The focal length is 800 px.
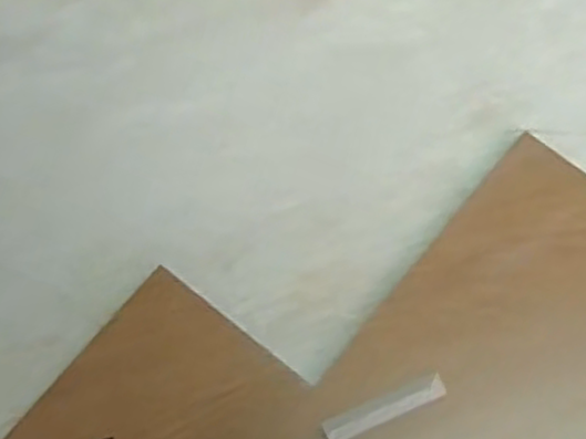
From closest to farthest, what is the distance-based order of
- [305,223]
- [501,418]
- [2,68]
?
[501,418]
[305,223]
[2,68]

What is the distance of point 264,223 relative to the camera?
67.7cm

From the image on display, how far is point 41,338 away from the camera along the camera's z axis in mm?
659

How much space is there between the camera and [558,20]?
70.9 cm

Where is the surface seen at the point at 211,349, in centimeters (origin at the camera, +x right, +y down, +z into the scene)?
(-6.5, 10.6, 64.4)

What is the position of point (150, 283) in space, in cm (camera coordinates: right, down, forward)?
(-11.6, 5.4, 66.5)

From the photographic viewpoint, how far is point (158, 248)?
0.68 m

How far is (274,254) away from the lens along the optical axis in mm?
667

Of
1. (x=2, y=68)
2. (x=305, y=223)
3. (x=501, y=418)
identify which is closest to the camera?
(x=501, y=418)

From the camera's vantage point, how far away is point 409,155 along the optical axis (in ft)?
2.23

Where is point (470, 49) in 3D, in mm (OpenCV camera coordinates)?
(154, -145, 703)

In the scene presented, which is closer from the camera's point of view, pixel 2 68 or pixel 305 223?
pixel 305 223

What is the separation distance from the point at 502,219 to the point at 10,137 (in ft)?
1.39

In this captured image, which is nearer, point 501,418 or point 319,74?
point 501,418

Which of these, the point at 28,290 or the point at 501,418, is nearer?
the point at 501,418

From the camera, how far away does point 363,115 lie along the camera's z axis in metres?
0.69

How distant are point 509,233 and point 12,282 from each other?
0.41m

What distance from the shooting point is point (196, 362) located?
640mm

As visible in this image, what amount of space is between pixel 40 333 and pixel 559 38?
1.654 feet

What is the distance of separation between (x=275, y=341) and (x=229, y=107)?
0.685 feet

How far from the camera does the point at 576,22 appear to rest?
0.71m

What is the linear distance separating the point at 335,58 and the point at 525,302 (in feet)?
0.87

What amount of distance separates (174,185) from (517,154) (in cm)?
29.3
